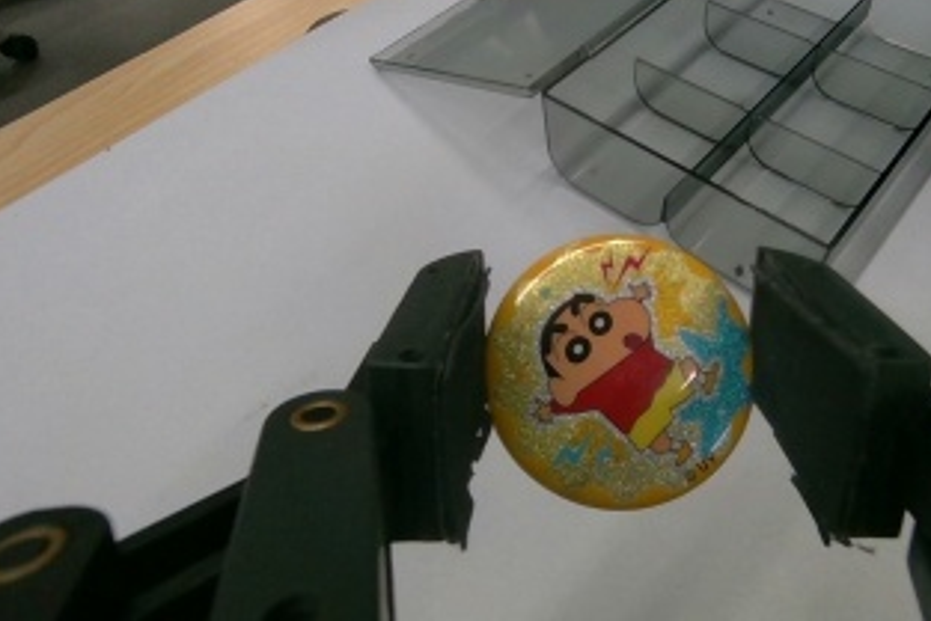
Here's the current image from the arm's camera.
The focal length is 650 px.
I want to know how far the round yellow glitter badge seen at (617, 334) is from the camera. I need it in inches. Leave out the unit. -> 3
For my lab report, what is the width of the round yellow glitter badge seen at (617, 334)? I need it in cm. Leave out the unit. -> 4
